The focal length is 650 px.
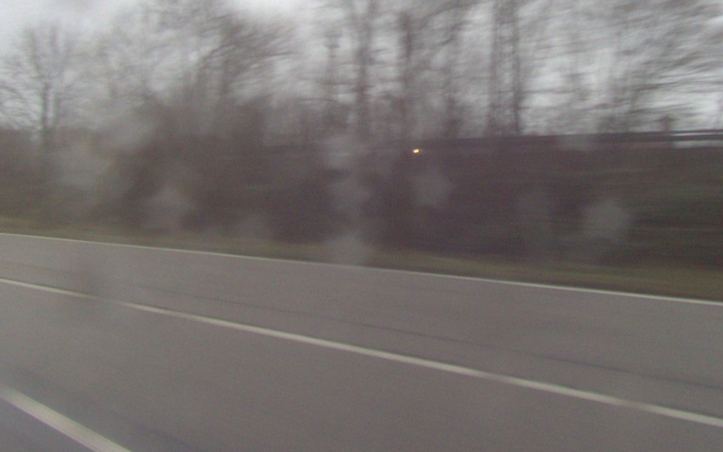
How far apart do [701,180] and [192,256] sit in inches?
396

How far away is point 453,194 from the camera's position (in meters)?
16.2

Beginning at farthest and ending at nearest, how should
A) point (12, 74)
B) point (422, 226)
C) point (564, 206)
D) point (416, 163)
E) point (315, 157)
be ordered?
point (12, 74) → point (315, 157) → point (416, 163) → point (422, 226) → point (564, 206)

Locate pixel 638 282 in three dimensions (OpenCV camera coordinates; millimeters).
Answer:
(3895, 767, 9011)

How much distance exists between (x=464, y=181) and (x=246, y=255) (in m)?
6.53

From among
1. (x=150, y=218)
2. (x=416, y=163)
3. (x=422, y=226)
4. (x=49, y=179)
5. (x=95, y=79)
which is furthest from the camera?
(x=95, y=79)

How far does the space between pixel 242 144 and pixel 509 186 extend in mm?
10906

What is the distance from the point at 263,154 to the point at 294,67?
130 inches

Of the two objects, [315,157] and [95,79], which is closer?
[315,157]

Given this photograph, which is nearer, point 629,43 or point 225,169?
point 225,169

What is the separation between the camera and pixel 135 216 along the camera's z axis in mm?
24657

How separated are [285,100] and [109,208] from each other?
32.4 ft

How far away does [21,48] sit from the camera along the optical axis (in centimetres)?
4686

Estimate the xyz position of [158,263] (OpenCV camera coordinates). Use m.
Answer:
(-3.53, 0.62, 11.56)

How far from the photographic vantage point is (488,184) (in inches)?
630

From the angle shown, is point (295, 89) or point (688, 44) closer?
point (295, 89)

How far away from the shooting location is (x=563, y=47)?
29.9 metres

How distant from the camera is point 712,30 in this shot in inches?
990

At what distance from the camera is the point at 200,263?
11.5m

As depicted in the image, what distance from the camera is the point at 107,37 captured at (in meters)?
39.9

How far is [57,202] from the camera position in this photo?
28.5 meters

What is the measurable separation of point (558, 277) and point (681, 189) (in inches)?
216

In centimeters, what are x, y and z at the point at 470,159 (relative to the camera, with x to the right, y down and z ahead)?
(301, -181, 1769)
